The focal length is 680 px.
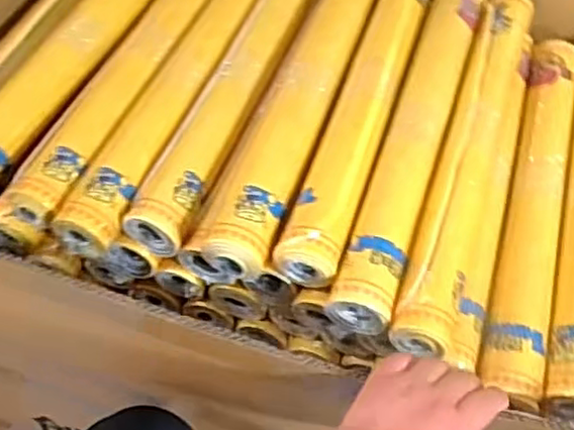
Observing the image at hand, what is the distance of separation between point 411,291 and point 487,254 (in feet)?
0.446

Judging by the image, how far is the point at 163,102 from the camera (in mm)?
767

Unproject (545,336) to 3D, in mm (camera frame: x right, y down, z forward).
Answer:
(249, 117, 652)

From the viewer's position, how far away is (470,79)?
77.0 centimetres

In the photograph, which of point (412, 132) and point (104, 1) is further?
point (104, 1)

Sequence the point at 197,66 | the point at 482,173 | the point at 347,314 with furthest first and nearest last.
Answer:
the point at 197,66
the point at 482,173
the point at 347,314

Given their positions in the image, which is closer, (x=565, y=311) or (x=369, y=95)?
(x=565, y=311)

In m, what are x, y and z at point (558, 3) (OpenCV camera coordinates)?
(0.348, -0.271, 0.874)

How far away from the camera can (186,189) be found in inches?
27.23

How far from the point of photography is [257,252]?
63.2cm

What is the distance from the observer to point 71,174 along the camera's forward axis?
70.7 cm

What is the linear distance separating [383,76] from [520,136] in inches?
7.11

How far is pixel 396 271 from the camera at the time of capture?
62.5cm

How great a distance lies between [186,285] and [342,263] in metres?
0.189

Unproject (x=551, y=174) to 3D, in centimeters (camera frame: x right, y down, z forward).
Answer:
(29.8, -4.6, 76.5)

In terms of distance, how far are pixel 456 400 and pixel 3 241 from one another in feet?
1.711

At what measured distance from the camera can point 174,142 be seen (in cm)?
73.2

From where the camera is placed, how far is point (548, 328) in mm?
658

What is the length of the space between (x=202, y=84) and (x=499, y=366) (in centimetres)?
44.7

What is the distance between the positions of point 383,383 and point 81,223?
1.109 ft

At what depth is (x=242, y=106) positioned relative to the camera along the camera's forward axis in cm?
77.1

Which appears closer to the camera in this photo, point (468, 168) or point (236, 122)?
point (468, 168)

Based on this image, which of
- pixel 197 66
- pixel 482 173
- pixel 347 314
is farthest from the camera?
pixel 197 66
